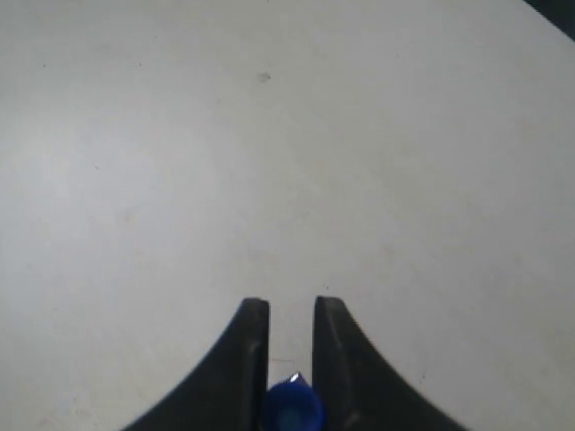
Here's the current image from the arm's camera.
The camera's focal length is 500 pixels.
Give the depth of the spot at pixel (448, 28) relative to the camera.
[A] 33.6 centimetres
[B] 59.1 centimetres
A
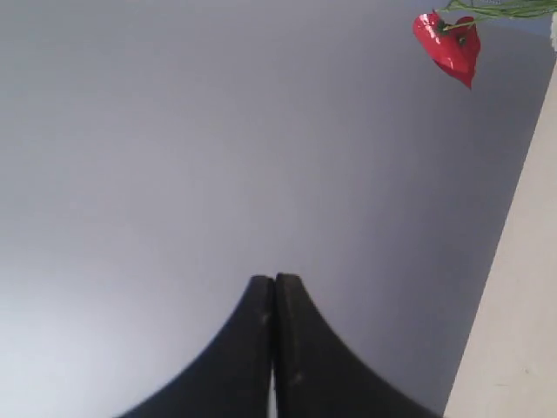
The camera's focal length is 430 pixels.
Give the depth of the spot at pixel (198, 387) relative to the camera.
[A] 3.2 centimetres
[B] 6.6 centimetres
B
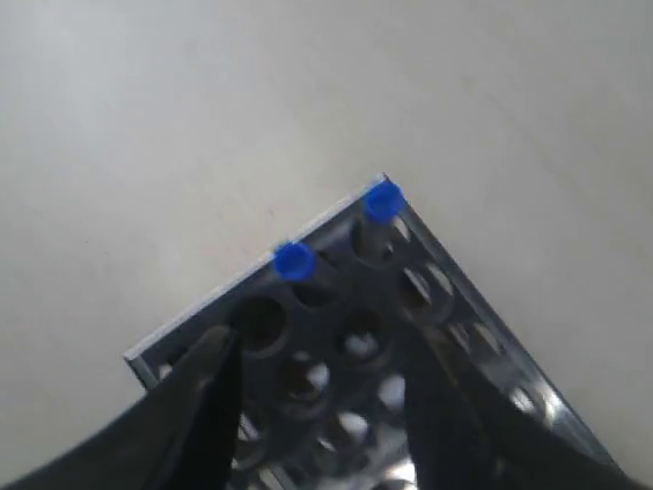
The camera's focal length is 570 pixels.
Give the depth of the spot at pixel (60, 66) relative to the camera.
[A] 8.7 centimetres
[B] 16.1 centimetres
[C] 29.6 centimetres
C
